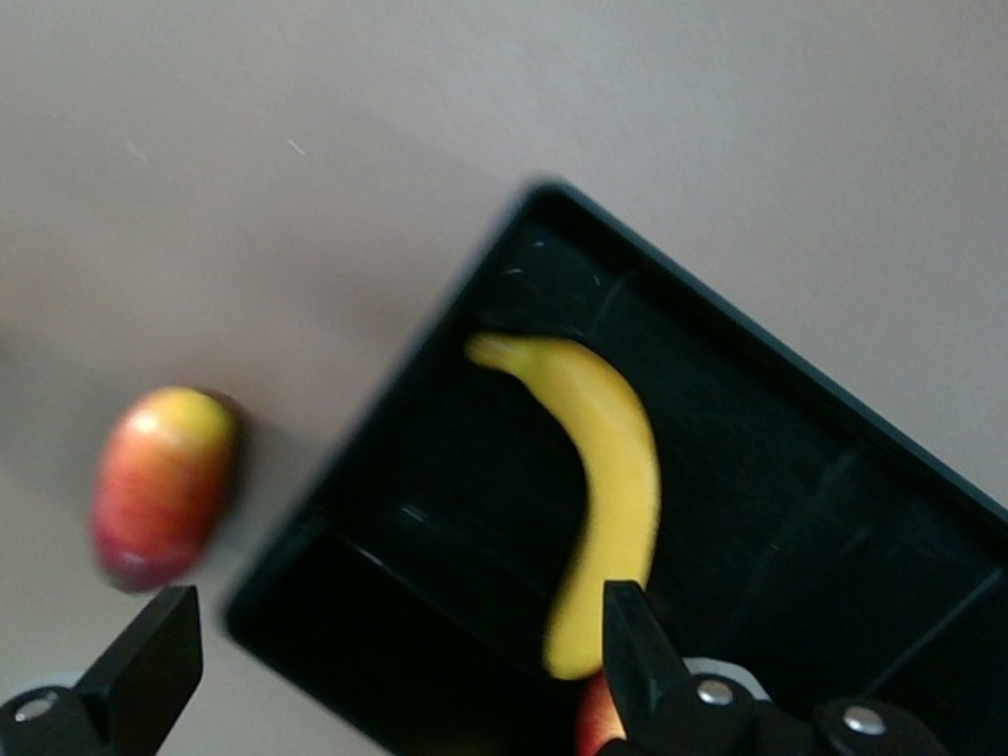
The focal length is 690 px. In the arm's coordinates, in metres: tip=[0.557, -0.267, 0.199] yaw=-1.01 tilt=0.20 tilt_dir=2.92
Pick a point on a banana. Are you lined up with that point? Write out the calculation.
Banana: pixel (609, 474)
Where the gripper would land: (482, 369)
Gap right in the image ~ 0.064 m
Gap up in the image ~ -0.040 m
Image right, in the arm's axes = (cos(yaw), sin(yaw)) = (cos(-1.01), sin(-1.01)) = (0.532, -0.847)
Image up, in the arm's axes = (-sin(yaw), cos(yaw)) = (0.847, 0.532)
Move = gap right * image right + gap up * image up = 0.064 * (0.532, -0.847) + (-0.040) * (0.847, 0.532) = (0.000, -0.075) m
Target = tip + move = (0.557, -0.267) + (0.000, -0.075) = (0.557, -0.342) m
Length of the move = sqrt(0.000**2 + (-0.075)**2) = 0.075 m
Lined up (within 0.02 m)? 0.075 >= 0.02, so no
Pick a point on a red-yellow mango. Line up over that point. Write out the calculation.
Red-yellow mango: pixel (159, 484)
Where the gripper would land: (482, 369)
Gap right in the image ~ -0.160 m
Gap up in the image ~ -0.050 m
Image right, in the arm's axes = (cos(yaw), sin(yaw)) = (cos(-1.01), sin(-1.01)) = (0.532, -0.847)
Image up, in the arm's axes = (-sin(yaw), cos(yaw)) = (0.847, 0.532)
Move = gap right * image right + gap up * image up = -0.160 * (0.532, -0.847) + (-0.050) * (0.847, 0.532) = (-0.127, 0.109) m
Target = tip + move = (0.557, -0.267) + (-0.127, 0.109) = (0.430, -0.158) m
Length of the move = sqrt((-0.127)**2 + 0.109**2) = 0.167 m
Lined up before the move (within 0.02 m)? 0.167 >= 0.02, so no
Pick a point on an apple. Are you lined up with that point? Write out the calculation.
Apple: pixel (595, 725)
Where the gripper would land: (482, 369)
Gap right in the image ~ 0.061 m
Gap up in the image ~ -0.173 m
Image right, in the arm's axes = (cos(yaw), sin(yaw)) = (cos(-1.01), sin(-1.01)) = (0.532, -0.847)
Image up, in the arm's axes = (-sin(yaw), cos(yaw)) = (0.847, 0.532)
Move = gap right * image right + gap up * image up = 0.061 * (0.532, -0.847) + (-0.173) * (0.847, 0.532) = (-0.114, -0.144) m
Target = tip + move = (0.557, -0.267) + (-0.114, -0.144) = (0.443, -0.411) m
Length of the move = sqrt((-0.114)**2 + (-0.144)**2) = 0.184 m
Lined up (within 0.02 m)? 0.184 >= 0.02, so no
